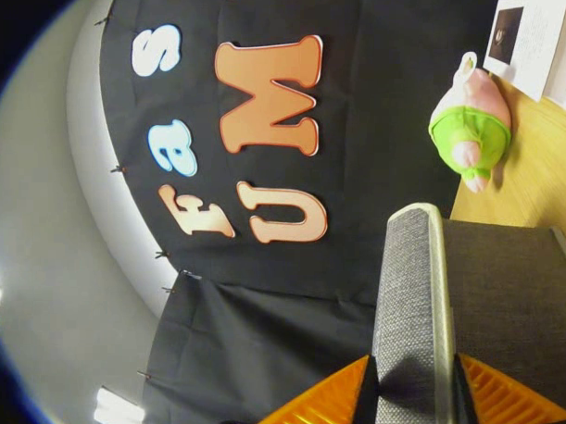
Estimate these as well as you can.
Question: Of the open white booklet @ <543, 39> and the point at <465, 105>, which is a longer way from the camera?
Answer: the point at <465, 105>

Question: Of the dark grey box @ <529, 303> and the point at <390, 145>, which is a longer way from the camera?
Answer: the point at <390, 145>

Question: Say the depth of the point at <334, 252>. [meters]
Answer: 1.044 m

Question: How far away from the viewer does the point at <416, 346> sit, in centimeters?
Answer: 12.0 cm

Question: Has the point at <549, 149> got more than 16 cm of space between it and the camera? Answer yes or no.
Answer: yes

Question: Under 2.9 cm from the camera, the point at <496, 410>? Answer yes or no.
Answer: no

